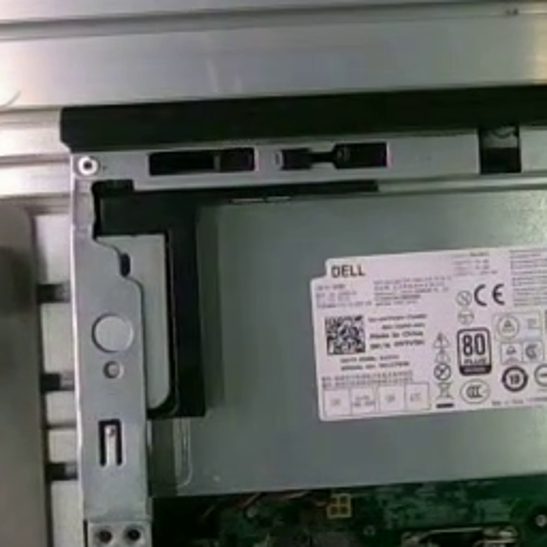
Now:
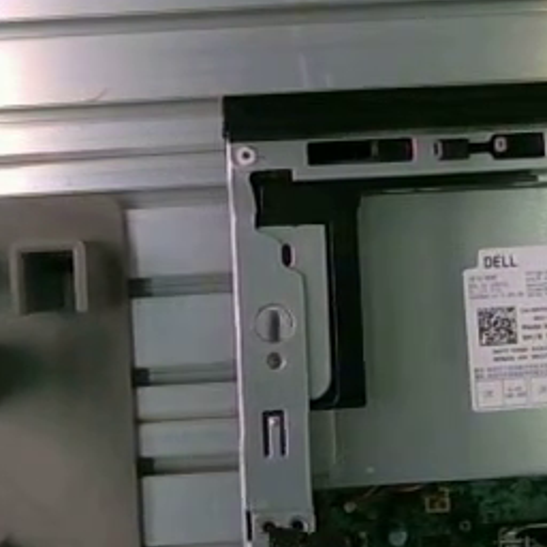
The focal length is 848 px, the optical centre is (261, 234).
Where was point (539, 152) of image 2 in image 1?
[381, 162]
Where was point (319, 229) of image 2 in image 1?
[159, 239]
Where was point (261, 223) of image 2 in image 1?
[99, 233]
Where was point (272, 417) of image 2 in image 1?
[109, 427]
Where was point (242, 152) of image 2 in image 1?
[84, 162]
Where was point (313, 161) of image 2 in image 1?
[154, 171]
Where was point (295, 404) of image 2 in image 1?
[132, 414]
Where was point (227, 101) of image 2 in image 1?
[67, 111]
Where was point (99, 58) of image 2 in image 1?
[16, 64]
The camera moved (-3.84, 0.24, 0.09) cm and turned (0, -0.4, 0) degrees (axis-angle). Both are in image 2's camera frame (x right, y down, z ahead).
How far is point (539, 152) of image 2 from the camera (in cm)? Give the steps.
Match in image 1: (381, 162)
Lens distortion: small
With the camera's turn undone = (381, 162) rotated by (0, 0.4, 0) degrees = (387, 162)
Parallax in x = 387 - 539 = -152 px
Pixels from centre = 387 - 261 = 126 px
Depth = (focal length · move right - pixels from centre · move ahead) / parallax = (848 · (-3.84) - 126 · 0.09) / (-152) = (-3256.32 - 11.34) / (-152) = -3267.66 / (-152) = 21.5 cm
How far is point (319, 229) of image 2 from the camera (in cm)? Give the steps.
Match in image 1: (159, 239)
Lens distortion: small
With the camera's turn undone = (159, 239) rotated by (0, 0.4, 0) degrees = (165, 239)
Parallax in x = 165 - 319 = -154 px
Pixels from centre = 165 - 261 = -96 px
Depth = (focal length · move right - pixels from centre · move ahead) / parallax = (848 · (-3.84) - (-96) · 0.09) / (-154) = (-3256.32 - (-8.64)) / (-154) = -3247.68 / (-154) = 21.1 cm
